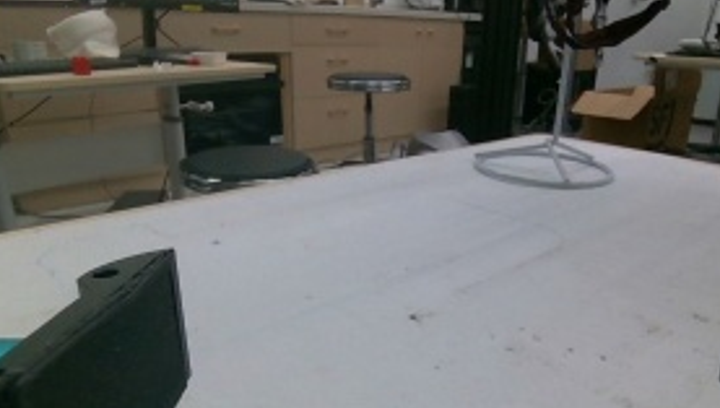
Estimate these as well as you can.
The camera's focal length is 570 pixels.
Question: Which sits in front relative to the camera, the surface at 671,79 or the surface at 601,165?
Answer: the surface at 601,165

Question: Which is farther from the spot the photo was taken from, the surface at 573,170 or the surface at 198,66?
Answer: the surface at 198,66

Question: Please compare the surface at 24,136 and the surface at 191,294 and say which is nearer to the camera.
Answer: the surface at 191,294

